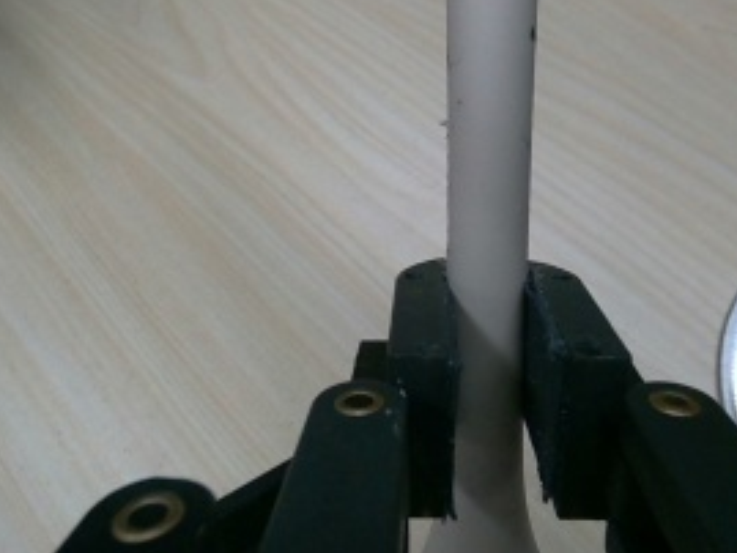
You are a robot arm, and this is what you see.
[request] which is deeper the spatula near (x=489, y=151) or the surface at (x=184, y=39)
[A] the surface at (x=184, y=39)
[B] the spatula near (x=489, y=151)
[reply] A
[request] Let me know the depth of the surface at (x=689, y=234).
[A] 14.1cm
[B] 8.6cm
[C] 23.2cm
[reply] C
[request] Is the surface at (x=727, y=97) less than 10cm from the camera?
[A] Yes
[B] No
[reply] B
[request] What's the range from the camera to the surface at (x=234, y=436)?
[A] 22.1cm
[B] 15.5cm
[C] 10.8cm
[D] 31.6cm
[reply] A
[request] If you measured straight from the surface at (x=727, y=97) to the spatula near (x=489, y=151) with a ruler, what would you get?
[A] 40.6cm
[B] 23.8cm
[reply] B
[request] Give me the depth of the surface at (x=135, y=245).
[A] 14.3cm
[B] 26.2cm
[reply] B
